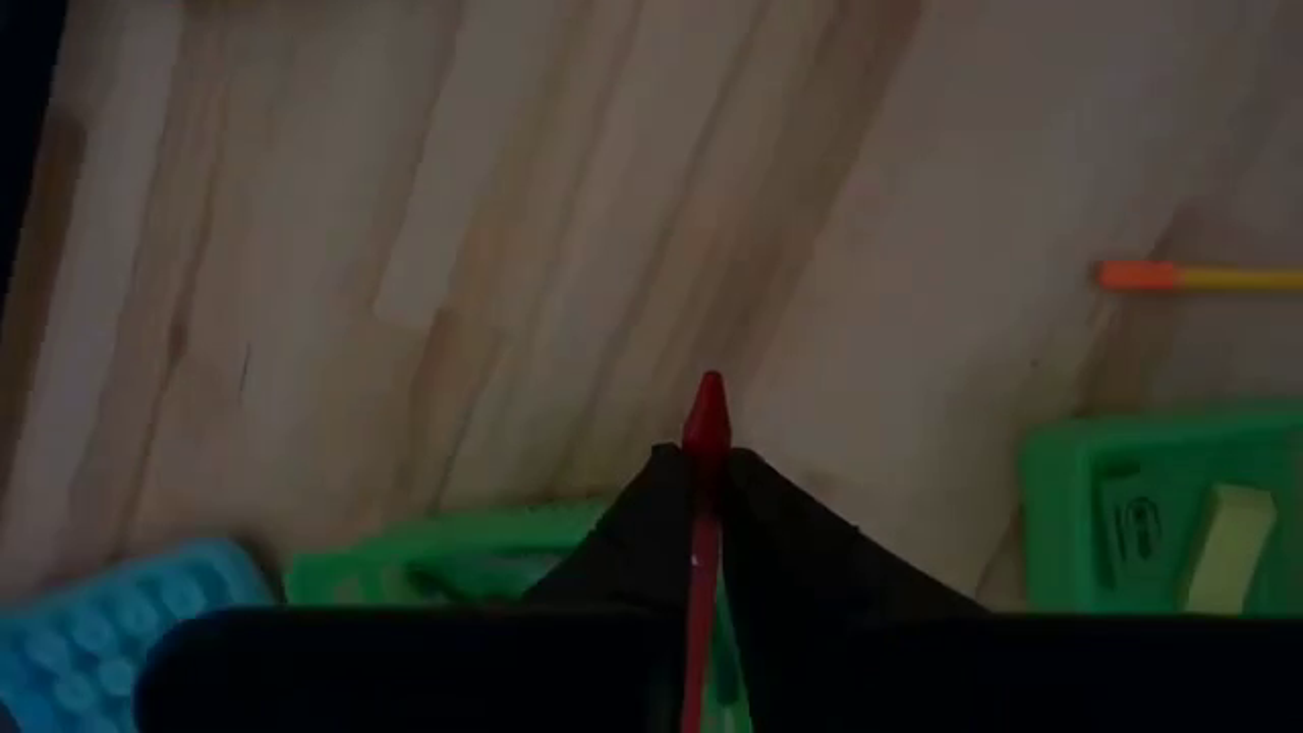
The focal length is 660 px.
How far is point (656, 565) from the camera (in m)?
0.07
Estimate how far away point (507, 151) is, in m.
0.23
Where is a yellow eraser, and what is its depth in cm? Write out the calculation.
Position in the image: (1242, 518)
Opposite edges: (1200, 544), (1257, 559)
Span in the image = √((1257 - 1200)² + (559 - 544)²) = 59 px
Real span ≈ 2.1 cm
Depth = focal length × real span / span in the image = 660 × 2.1 / 59 = 23.5 cm
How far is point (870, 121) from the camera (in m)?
0.23
